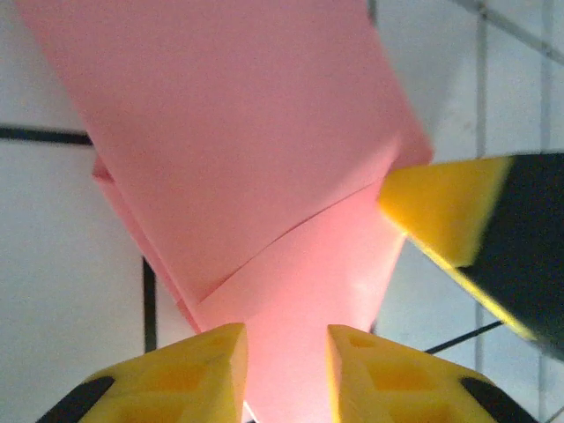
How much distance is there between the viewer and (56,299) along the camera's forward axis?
9.3 cm

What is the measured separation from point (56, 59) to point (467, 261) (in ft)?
0.405

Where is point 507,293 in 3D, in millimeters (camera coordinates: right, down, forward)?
(61, 22, 92)

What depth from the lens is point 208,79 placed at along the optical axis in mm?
100

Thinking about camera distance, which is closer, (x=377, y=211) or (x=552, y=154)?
(x=552, y=154)

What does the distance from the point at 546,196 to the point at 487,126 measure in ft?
0.503

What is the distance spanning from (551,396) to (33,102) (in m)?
0.394

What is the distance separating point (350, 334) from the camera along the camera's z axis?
8.3 cm

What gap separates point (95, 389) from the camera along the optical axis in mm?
61

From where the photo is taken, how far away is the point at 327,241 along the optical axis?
0.380 feet

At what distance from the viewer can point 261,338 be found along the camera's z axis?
0.110m

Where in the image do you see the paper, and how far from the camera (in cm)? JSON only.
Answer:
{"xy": [247, 132], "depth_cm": 10.7}

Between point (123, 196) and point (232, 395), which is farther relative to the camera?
point (123, 196)

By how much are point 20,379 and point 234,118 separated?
90 mm

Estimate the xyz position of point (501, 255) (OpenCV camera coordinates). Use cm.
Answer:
(5.9, 1.1, 9.3)

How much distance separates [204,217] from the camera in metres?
0.101

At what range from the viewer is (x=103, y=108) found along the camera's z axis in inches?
3.44
